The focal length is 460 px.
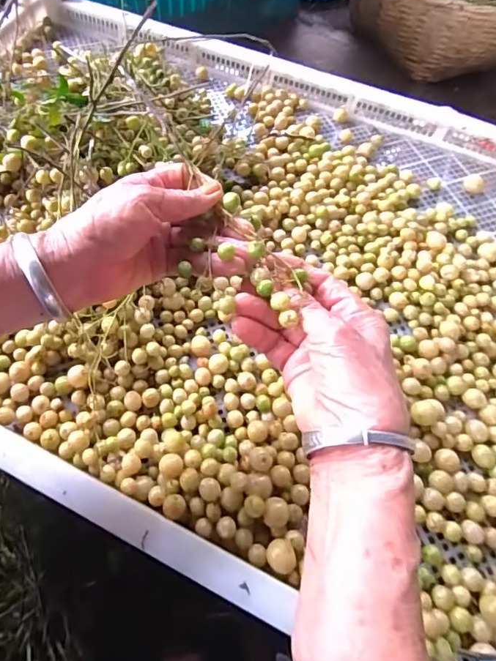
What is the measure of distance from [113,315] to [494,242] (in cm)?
41.5

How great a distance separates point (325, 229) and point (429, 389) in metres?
0.189

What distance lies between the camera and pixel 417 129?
0.592 m

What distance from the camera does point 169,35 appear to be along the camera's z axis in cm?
58.3

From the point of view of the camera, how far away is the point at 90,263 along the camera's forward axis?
269mm

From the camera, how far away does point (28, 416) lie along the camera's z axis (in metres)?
0.392

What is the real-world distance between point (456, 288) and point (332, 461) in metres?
0.308

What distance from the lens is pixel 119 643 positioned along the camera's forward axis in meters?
0.559

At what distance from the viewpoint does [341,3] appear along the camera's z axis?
116.6 centimetres

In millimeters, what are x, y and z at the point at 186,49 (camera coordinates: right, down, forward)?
(-88, -399, 596)

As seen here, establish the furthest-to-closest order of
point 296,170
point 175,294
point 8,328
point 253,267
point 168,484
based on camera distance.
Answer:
point 296,170 → point 175,294 → point 168,484 → point 253,267 → point 8,328

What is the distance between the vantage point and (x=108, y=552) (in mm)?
592

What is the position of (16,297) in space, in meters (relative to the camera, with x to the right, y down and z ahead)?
(-0.135, -0.020, 0.255)

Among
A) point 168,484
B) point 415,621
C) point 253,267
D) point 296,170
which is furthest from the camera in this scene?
point 296,170

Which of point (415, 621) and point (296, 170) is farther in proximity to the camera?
point (296, 170)

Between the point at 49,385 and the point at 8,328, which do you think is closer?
the point at 8,328

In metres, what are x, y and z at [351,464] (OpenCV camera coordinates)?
(0.051, 0.067, 0.266)

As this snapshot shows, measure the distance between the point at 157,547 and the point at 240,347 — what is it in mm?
176

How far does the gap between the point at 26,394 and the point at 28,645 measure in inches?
13.81

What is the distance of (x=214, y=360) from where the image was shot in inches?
17.19

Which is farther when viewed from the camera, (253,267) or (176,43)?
(176,43)

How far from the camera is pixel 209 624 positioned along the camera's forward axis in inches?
23.62

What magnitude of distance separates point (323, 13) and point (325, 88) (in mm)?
789
